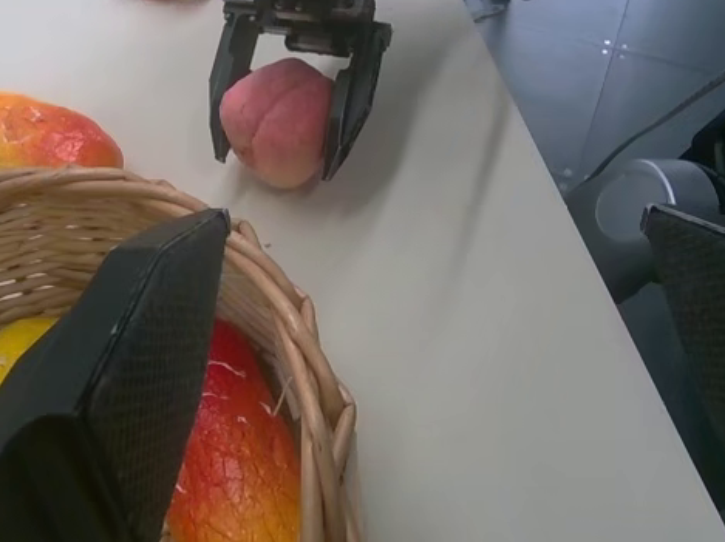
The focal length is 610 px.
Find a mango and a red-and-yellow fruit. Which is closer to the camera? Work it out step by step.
Mango: pixel (277, 110), depth ≈ 29.0 cm
Red-and-yellow fruit: pixel (235, 497), depth ≈ 18.2 cm
Compare the depths: 18.2 < 29.0
Closer to the camera: red-and-yellow fruit
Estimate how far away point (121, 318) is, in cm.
6.4
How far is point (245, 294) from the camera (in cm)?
20.0
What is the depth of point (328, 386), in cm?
15.6
